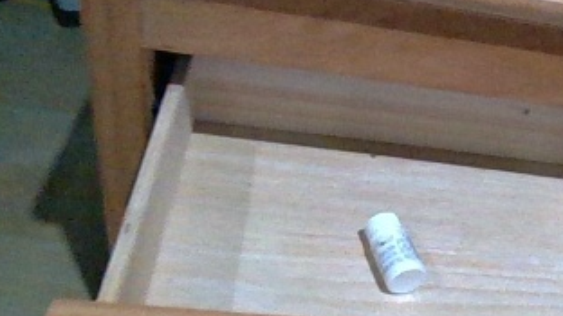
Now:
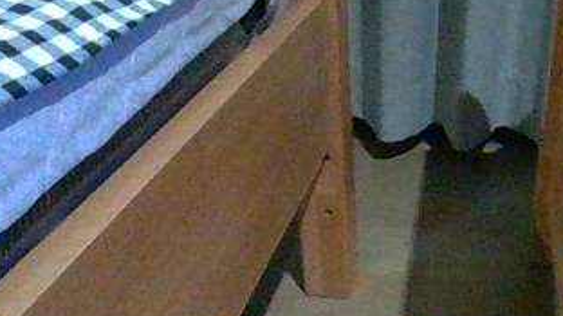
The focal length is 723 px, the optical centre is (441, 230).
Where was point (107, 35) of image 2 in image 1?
out of view
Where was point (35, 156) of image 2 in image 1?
out of view
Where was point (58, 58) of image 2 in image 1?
out of view
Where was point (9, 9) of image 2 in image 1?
out of view
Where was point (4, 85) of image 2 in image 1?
out of view
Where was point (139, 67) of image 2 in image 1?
out of view
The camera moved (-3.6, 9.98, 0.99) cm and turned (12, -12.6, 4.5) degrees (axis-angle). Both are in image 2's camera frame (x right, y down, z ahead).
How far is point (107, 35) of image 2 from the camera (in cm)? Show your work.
In image 1: out of view, so can't triangulate
Depth by eye ≈ 36.4 cm
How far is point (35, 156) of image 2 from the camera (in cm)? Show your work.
In image 1: out of view, so can't triangulate
Depth by eye ≈ 30.7 cm
